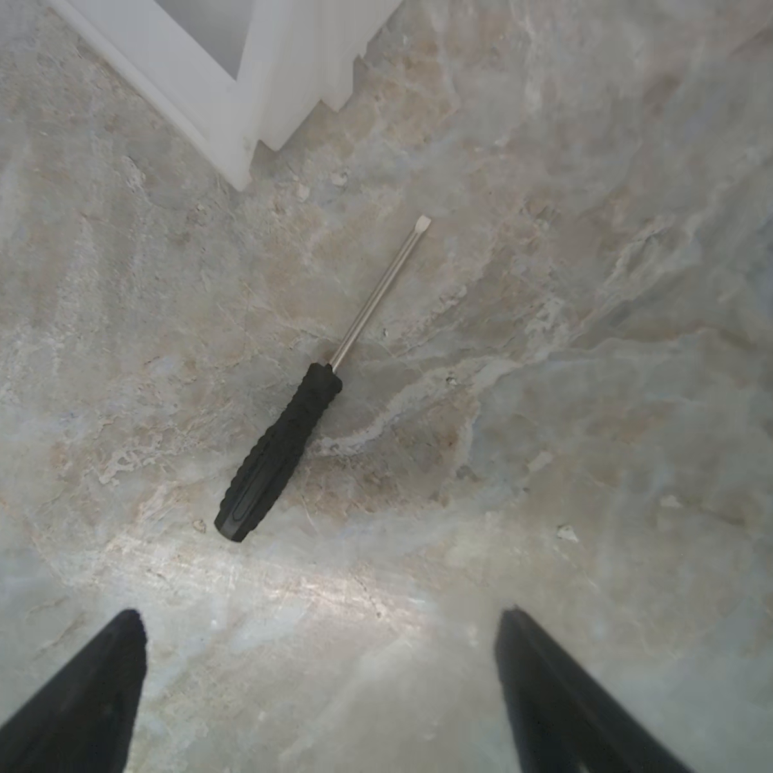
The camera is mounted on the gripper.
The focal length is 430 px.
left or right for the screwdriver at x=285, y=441 left
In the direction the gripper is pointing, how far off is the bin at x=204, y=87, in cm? roughly 10.5cm
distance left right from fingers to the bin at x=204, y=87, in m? left 0.046m
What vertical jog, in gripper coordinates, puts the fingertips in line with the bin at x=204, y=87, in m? up 0.106m
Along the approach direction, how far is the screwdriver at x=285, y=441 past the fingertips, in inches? roughly 3.2in
